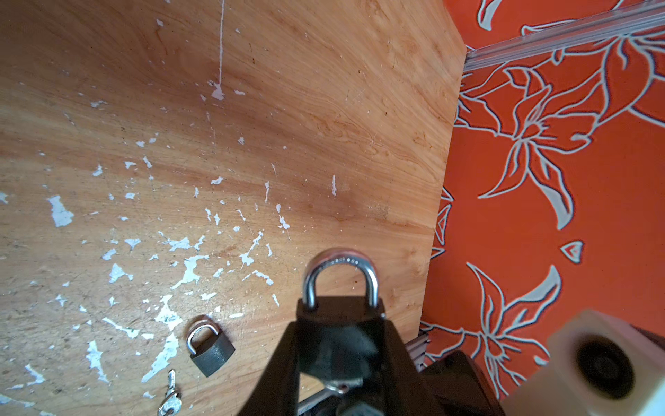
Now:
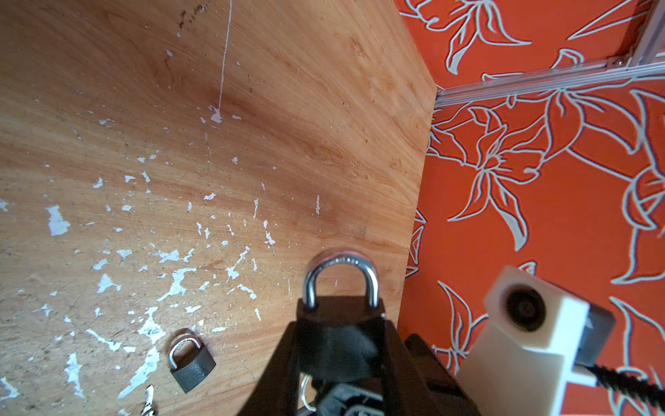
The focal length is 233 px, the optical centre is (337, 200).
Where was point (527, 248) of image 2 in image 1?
[572, 226]
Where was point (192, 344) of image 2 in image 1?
[210, 331]
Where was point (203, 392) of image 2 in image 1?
[225, 375]
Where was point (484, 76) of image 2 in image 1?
[524, 29]
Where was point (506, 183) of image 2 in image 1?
[549, 153]
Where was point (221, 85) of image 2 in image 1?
[221, 57]
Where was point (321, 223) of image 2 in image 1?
[338, 204]
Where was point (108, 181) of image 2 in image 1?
[108, 168]
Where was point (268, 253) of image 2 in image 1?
[283, 238]
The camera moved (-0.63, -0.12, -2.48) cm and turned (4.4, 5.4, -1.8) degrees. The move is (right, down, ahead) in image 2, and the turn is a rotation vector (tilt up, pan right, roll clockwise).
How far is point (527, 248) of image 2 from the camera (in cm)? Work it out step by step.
Match in image 1: (572, 226)
Lens distortion: small
Corrected for the turn = (572, 226) rotated by (-4.4, -5.4, 1.8) degrees = (533, 248)
Shift in x = 533 − 527 = 6 px, too small to triangulate
Estimated depth ≈ 54.4 cm
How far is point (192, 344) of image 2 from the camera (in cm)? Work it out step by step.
Match in image 1: (210, 331)
Lens distortion: small, but non-square pixels can throw off triangulation
Estimated depth ≈ 23.9 cm
